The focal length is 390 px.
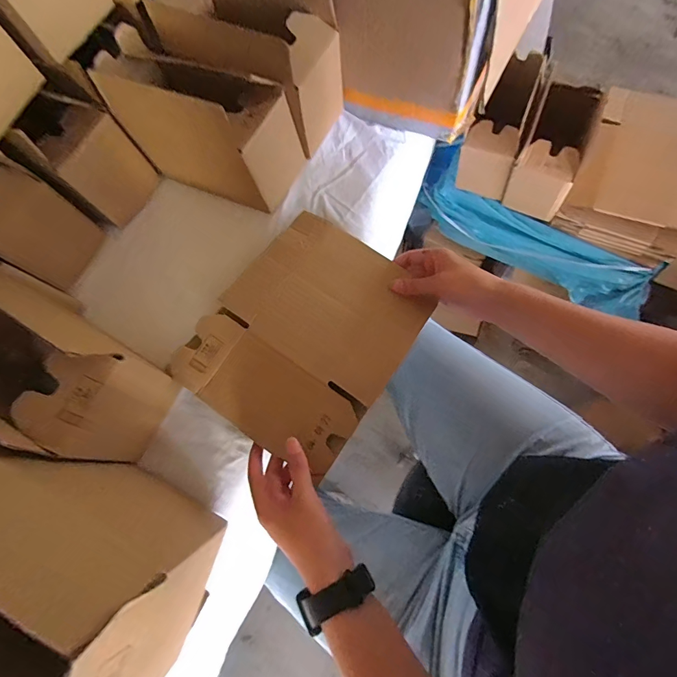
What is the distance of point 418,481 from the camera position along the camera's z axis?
0.590 metres

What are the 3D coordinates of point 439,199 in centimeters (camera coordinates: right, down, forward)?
(21.9, -30.0, 83.8)

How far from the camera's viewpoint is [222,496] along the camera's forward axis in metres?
0.428

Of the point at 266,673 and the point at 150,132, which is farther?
the point at 266,673

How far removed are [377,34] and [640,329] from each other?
0.408 m

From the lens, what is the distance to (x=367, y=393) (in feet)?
1.354

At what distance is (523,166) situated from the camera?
650mm

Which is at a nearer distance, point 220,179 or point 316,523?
point 316,523

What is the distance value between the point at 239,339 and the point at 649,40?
5.951 ft

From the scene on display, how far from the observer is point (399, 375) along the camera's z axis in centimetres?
58.3

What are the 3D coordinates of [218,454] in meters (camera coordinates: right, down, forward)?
(-0.134, 0.131, 0.437)

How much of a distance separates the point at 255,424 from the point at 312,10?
452mm

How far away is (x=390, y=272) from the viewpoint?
1.541 ft

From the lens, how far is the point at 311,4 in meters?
0.418

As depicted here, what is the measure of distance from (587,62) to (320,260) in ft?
5.144

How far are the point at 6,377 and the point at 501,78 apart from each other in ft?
2.763

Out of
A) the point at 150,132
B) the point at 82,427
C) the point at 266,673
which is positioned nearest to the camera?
the point at 82,427

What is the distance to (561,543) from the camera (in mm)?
270

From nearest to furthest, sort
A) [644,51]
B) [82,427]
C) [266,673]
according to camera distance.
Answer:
[82,427] → [266,673] → [644,51]

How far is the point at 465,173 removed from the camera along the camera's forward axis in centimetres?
73.1

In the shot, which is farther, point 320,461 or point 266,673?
point 266,673

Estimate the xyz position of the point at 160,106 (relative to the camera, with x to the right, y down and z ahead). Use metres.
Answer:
(-0.179, -0.234, 0.391)

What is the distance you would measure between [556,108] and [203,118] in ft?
1.982
